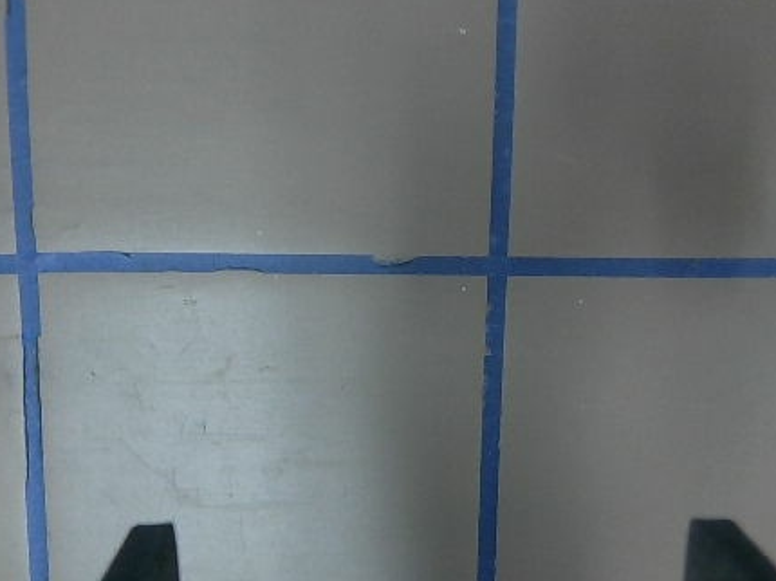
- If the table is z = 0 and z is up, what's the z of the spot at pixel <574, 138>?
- Measured up from the table, the spot at pixel <574, 138> is at 0.0 centimetres.
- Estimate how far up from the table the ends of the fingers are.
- The tool tip's height over the table is 27.6 centimetres.
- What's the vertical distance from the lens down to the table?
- The camera is 42.8 centimetres above the table.
